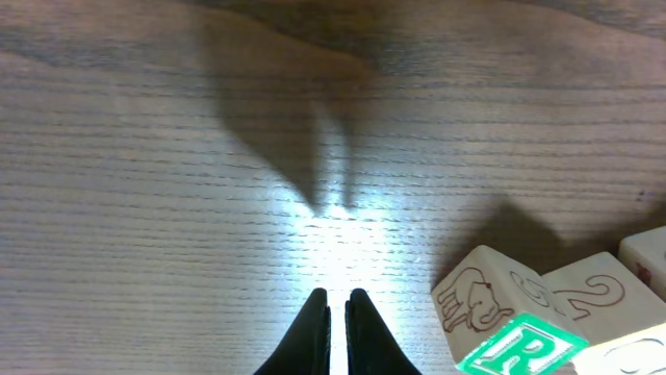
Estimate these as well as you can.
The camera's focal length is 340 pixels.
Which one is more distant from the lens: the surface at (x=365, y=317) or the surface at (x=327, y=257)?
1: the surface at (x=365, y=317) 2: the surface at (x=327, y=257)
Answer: 2: the surface at (x=327, y=257)
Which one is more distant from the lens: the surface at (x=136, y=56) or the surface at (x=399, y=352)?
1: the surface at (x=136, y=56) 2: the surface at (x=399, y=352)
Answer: 1: the surface at (x=136, y=56)
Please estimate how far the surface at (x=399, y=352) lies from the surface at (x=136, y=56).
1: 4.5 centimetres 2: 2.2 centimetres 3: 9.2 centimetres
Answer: 3: 9.2 centimetres
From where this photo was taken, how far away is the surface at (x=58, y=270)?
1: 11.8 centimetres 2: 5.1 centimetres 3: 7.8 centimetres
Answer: 1: 11.8 centimetres
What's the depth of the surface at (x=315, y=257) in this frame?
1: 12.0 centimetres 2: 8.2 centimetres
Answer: 1: 12.0 centimetres
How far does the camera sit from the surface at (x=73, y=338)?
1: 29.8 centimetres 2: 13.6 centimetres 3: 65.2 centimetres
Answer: 2: 13.6 centimetres
